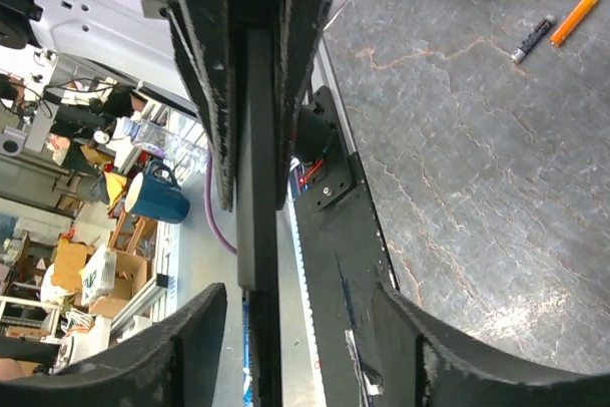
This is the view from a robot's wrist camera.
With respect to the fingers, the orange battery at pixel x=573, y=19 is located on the right.
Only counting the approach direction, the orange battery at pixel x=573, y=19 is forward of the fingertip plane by 25.4 centimetres.
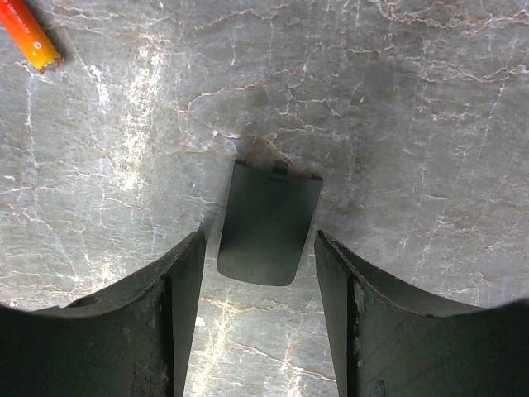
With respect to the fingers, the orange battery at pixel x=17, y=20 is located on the left.
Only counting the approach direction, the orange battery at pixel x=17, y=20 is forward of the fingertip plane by 3.8 centimetres.
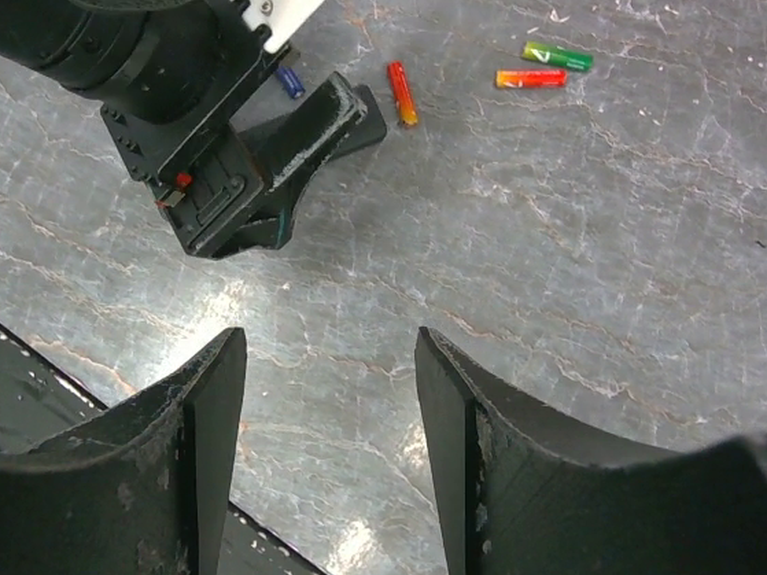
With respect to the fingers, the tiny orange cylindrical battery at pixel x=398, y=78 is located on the right.
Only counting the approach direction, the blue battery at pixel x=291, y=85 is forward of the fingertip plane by 23.2 centimetres.
